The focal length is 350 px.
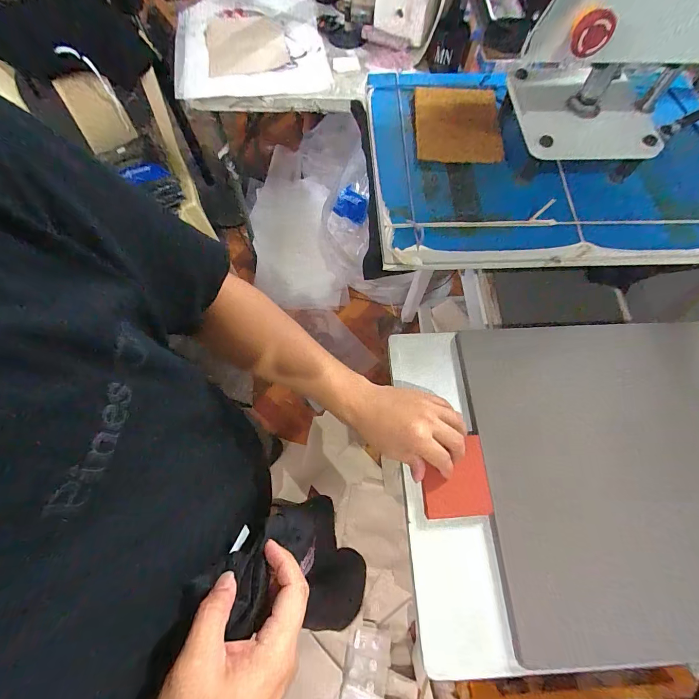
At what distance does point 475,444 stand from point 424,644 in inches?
8.67

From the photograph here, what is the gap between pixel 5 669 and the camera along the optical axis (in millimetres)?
204

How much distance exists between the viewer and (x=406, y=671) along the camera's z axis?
102.2cm

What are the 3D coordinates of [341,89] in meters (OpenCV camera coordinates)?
(-0.022, -0.721, 0.957)

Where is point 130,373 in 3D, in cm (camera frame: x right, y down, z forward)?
(-13.2, 1.5, 20.7)

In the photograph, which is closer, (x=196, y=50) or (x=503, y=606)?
(x=503, y=606)

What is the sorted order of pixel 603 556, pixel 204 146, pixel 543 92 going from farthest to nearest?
pixel 204 146 → pixel 543 92 → pixel 603 556

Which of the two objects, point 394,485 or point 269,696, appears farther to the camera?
point 394,485

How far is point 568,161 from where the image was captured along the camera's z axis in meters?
0.490

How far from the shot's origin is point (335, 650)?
1.006 metres

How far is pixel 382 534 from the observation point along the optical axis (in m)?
1.173

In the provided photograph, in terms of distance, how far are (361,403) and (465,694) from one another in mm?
897

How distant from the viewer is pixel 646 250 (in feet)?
1.682

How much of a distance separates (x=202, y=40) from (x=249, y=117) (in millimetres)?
576

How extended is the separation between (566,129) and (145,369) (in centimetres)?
59.5

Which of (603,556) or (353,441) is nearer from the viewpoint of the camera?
(603,556)

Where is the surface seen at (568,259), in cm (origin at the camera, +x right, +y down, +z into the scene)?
(33.0, -13.5, 52.0)

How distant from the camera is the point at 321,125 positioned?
177.4 cm

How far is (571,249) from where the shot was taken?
499mm

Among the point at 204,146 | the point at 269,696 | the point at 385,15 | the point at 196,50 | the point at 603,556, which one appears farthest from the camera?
the point at 204,146

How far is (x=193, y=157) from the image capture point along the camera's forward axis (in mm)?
1711

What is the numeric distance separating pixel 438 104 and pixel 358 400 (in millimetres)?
546

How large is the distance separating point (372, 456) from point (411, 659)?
0.594 m
